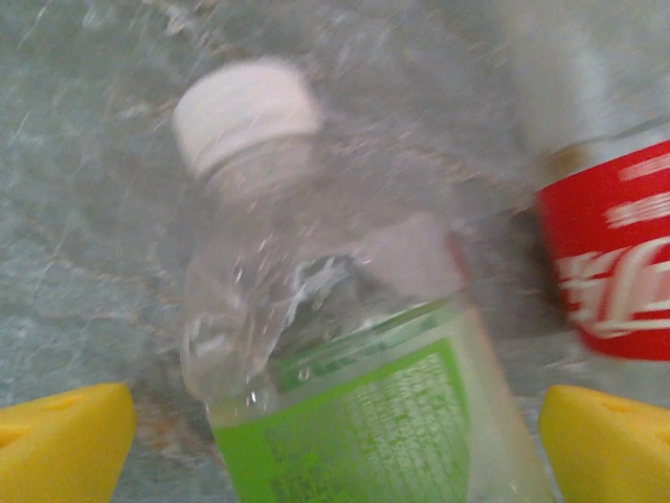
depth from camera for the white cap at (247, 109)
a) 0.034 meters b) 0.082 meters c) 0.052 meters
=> b
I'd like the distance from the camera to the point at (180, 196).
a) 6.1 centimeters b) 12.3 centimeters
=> b
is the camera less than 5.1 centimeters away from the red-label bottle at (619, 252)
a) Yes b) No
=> b
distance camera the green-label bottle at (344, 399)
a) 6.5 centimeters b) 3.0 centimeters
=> a
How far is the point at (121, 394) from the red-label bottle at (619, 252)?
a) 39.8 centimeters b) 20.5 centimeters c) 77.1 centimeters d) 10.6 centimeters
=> d
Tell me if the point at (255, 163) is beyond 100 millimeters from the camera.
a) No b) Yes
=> a
